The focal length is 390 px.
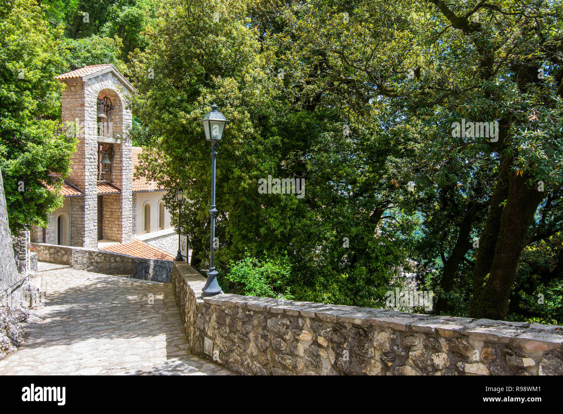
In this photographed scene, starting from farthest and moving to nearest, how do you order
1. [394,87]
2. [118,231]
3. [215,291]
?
1. [118,231]
2. [394,87]
3. [215,291]

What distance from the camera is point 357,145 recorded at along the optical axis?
1108 centimetres

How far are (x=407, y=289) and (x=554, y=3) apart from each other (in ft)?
26.6

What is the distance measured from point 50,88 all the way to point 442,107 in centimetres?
1146

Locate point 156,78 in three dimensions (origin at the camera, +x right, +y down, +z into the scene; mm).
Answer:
(-3452, -3560, 10797)

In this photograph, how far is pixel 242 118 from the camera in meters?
9.66

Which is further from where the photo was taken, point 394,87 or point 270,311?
point 394,87

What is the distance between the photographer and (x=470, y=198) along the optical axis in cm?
1095

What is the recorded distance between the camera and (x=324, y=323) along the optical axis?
4.65 meters

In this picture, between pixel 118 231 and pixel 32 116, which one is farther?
pixel 118 231

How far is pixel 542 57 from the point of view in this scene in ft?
22.9

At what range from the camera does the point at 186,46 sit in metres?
10.4

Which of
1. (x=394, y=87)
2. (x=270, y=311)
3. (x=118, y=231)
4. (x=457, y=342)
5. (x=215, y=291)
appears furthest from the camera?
(x=118, y=231)

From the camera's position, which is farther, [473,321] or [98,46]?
[98,46]

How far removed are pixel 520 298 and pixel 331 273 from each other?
18.9ft

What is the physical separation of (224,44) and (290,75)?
2022 millimetres

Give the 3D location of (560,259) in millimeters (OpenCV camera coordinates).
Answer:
(7732, 1460, 10805)

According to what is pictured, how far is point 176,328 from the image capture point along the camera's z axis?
28.5ft

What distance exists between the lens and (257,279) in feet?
26.8

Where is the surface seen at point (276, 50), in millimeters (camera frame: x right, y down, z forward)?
(-173, -4986, 12438)

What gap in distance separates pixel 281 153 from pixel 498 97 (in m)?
5.90

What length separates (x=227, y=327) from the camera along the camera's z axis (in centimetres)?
594

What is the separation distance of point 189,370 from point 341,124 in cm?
757
